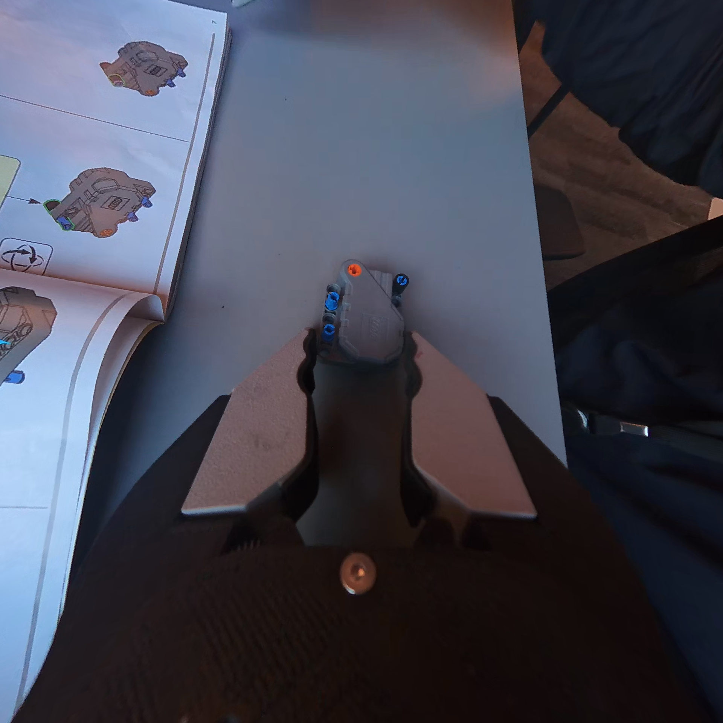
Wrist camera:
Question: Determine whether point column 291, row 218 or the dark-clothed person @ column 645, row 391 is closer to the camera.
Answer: Point column 291, row 218

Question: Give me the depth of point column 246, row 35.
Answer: 19.5 cm

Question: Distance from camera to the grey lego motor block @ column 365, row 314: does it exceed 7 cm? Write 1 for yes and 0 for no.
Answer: 1

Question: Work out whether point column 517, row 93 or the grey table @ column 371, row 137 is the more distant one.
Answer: Point column 517, row 93

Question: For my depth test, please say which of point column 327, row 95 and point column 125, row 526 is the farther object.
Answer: Point column 327, row 95

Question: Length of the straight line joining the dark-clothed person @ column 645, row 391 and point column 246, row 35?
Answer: 37.0 cm

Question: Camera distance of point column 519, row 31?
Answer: 27.2 cm

